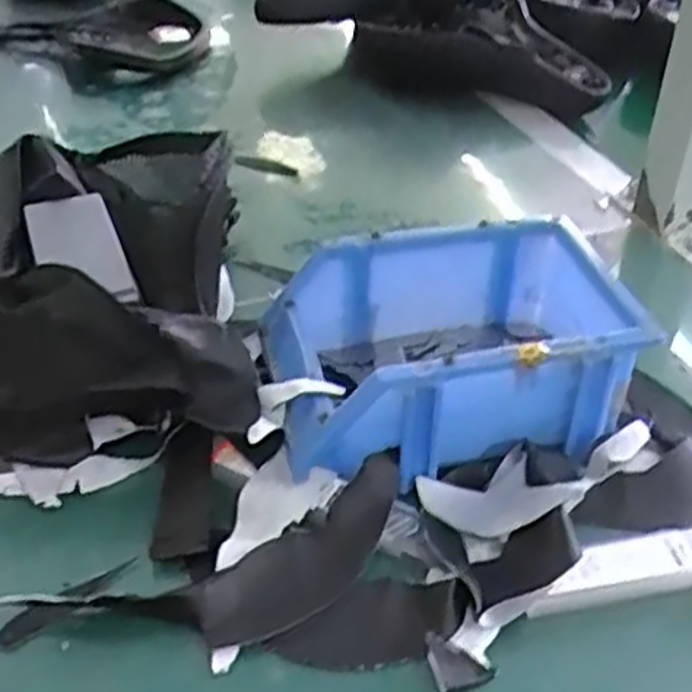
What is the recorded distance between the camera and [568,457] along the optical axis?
42.8 centimetres

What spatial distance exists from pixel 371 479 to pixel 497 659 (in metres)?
0.096

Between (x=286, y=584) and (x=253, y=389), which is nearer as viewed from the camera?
(x=286, y=584)

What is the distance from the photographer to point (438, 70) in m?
0.893

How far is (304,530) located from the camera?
1.291 feet

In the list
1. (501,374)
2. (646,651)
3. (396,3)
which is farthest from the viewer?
(396,3)

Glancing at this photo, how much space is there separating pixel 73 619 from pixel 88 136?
537mm

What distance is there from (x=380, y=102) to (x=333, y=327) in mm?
484

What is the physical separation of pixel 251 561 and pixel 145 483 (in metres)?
0.085

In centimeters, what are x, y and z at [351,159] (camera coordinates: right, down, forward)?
(0.6, -20.6, 93.3)

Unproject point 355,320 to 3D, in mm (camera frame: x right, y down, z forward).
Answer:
(6, -15, 496)

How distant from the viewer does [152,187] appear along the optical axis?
64.6cm

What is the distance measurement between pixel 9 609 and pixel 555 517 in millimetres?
236

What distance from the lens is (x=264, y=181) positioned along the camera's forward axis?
0.710m

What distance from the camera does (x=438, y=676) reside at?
0.344 metres

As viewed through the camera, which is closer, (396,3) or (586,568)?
(586,568)

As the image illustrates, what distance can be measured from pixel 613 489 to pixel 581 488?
2.2cm

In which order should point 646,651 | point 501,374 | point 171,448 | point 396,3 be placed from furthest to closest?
point 396,3
point 171,448
point 501,374
point 646,651

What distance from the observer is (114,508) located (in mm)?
428

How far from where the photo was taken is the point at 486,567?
0.380 metres

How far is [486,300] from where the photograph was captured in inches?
20.07

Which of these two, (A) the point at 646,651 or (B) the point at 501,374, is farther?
(B) the point at 501,374

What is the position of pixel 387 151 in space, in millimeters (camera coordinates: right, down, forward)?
(47, -219, 949)
